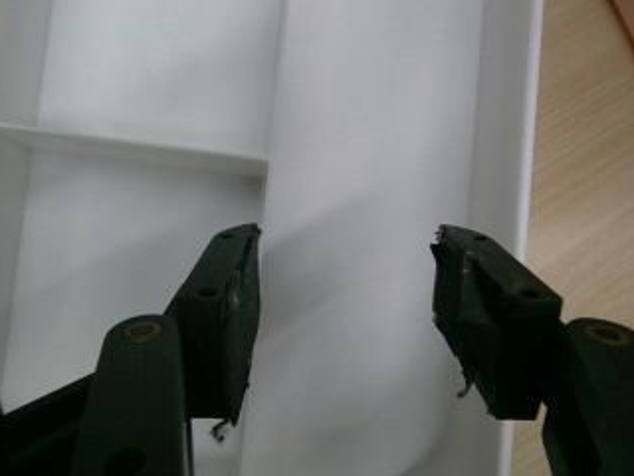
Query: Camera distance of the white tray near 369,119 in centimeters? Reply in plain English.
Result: The estimated depth of the white tray near 369,119 from the camera is 15.9 cm.
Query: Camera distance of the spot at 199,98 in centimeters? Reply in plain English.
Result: The estimated depth of the spot at 199,98 from the camera is 15.1 cm.
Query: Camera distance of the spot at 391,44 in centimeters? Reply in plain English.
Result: The estimated depth of the spot at 391,44 from the camera is 16.1 cm.
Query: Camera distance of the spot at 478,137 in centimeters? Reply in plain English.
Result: The estimated depth of the spot at 478,137 from the camera is 16.2 cm.
